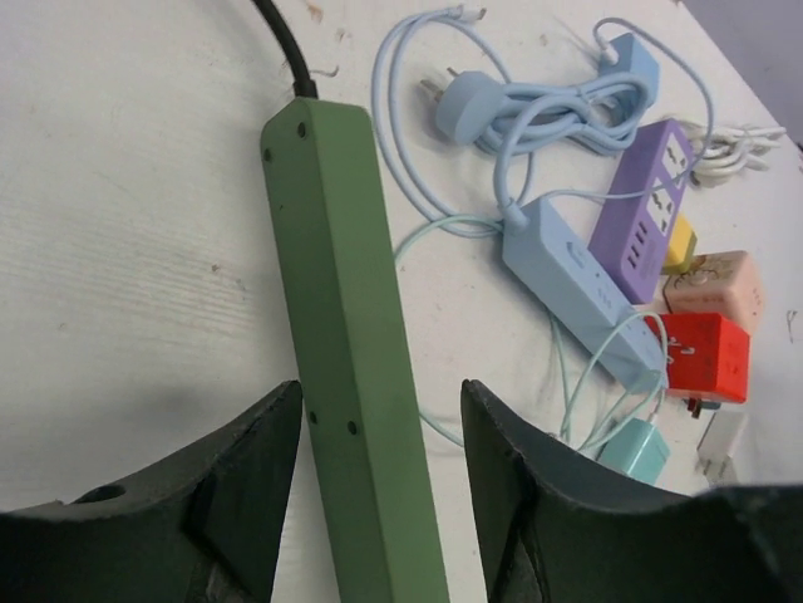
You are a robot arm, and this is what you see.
whats the distance gripper tips -> the long green power strip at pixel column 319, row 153
Use cm.
=> 8.8 centimeters
Estimate the left/right move needed to align the gripper with the socket at pixel column 634, row 226. Use cm.
=> right 16.7 centimeters
From the tips of the fingers, how far forward along the approach axis is the socket at pixel column 634, row 226 (cm)?
=> 18.6 centimeters
